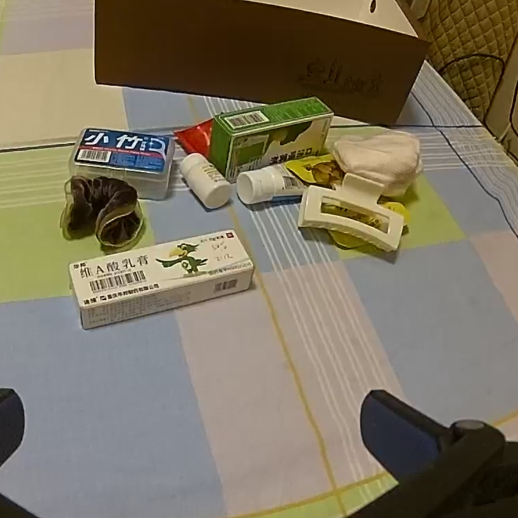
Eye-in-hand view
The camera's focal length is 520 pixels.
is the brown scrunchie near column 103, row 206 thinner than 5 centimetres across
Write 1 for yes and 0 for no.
0
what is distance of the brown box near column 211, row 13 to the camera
45 centimetres
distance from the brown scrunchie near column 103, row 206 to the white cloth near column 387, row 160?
24 centimetres
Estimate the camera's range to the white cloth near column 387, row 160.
42 centimetres
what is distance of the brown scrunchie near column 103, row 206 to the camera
39 centimetres
